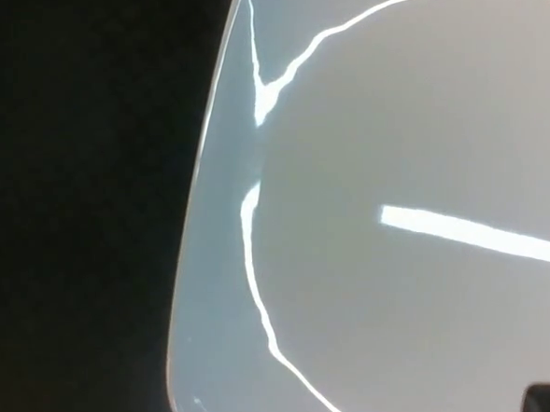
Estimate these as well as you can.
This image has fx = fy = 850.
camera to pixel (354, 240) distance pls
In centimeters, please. about 35.0cm
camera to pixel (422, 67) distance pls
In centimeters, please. about 36.4cm
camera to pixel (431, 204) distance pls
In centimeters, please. about 35.0cm
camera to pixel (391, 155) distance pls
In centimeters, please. about 35.7cm
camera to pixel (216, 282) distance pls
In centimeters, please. about 34.2cm
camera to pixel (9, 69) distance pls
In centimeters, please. about 40.0cm
